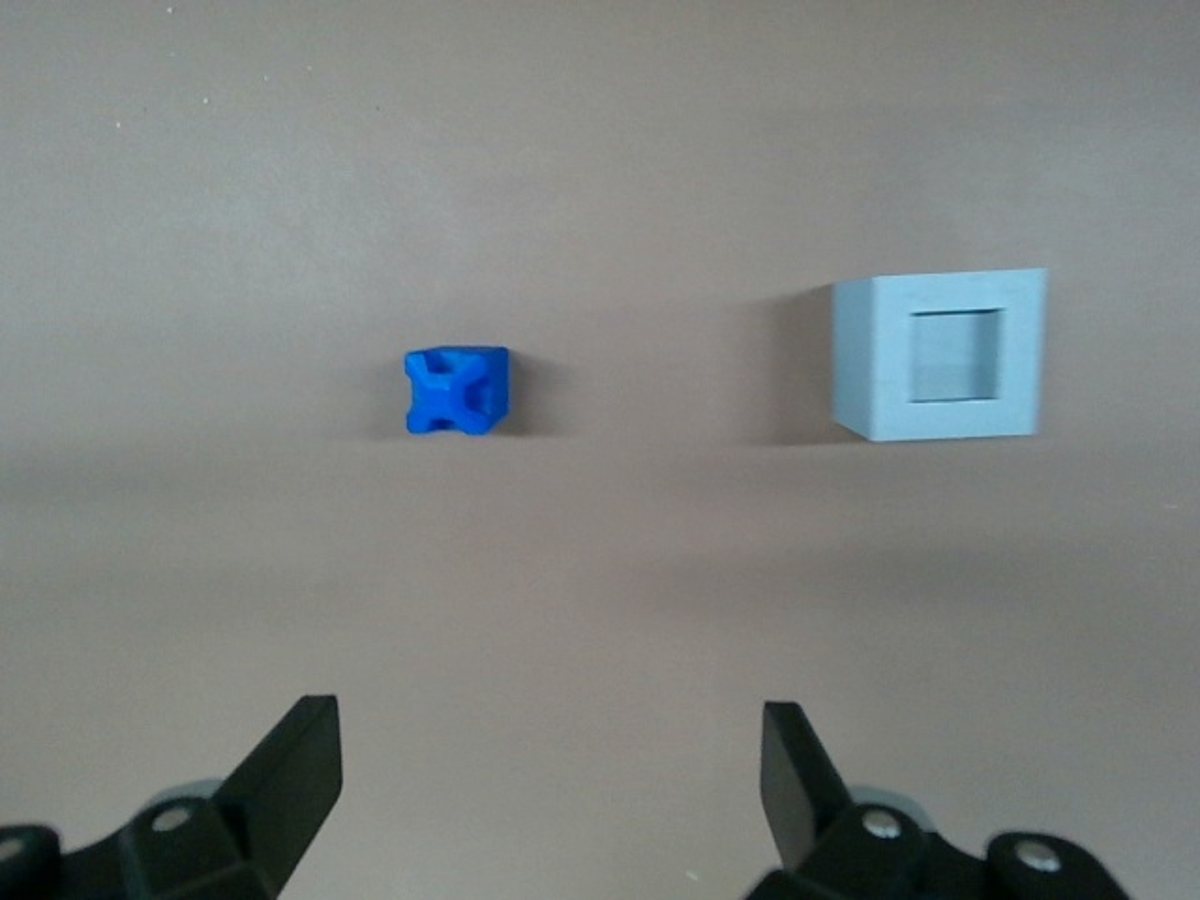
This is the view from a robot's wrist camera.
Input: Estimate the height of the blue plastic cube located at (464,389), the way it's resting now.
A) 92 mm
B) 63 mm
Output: A)
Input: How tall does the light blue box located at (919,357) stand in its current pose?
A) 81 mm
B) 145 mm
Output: A)
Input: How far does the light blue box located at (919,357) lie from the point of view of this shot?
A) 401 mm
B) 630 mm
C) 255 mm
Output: A)
